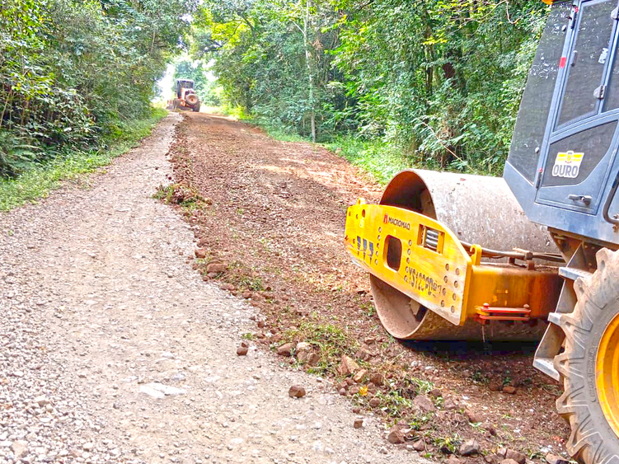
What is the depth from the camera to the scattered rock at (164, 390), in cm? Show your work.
Edge pixels: (139, 385), (184, 393)
Actual size parallel to the image plane ≈ 26.3 cm
Size in the image = sqrt((184 - 139)^2 + (393 - 385)^2) = 46 px
Focal length ≈ 610 px
Distance = focal length * actual size / size in the image = 610 * 26.3 / 46 = 348.8 cm
